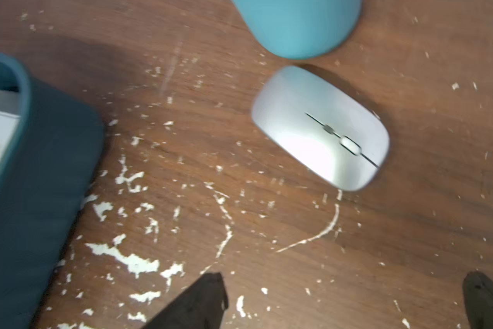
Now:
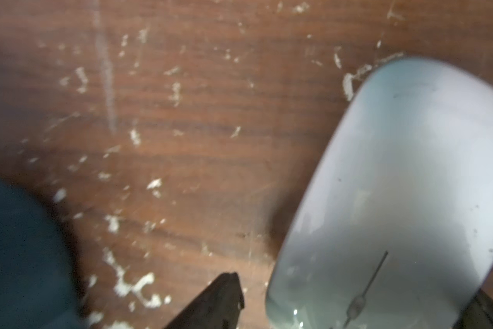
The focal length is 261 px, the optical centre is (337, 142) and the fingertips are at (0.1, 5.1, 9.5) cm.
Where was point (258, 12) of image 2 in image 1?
[245, 61]
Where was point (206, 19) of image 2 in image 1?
[223, 59]
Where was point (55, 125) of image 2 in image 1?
[131, 88]
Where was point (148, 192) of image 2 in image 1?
[163, 126]
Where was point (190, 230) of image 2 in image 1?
[176, 148]
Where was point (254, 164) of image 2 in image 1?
[222, 120]
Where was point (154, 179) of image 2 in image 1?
[170, 121]
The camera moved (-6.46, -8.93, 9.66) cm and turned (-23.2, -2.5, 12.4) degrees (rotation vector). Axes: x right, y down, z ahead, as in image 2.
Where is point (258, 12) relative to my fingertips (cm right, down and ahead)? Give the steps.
Same point in image 1: (245, 61)
Lens distortion: small, but non-square pixels can throw off triangulation
Estimated depth ~ 9.3 cm
Right of the camera ~ -2.8 cm
Down from the camera ~ -4.3 cm
Offset = (right, down, depth) - fingertips = (-2.8, -4.3, 9.3) - (0.1, 5.1, 9.5) = (-2.9, -9.4, -0.2) cm
Between the fingers? no
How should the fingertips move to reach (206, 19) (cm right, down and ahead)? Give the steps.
Same point in image 1: (223, 59)
Lens distortion: small, but non-square pixels can throw off triangulation
Estimated depth ~ 9.7 cm
Right of the camera ~ -4.9 cm
Down from the camera ~ -4.3 cm
Offset = (right, down, depth) - fingertips = (-4.9, -4.3, 9.7) - (0.1, 5.1, 9.5) = (-5.0, -9.4, 0.2) cm
Between the fingers? no
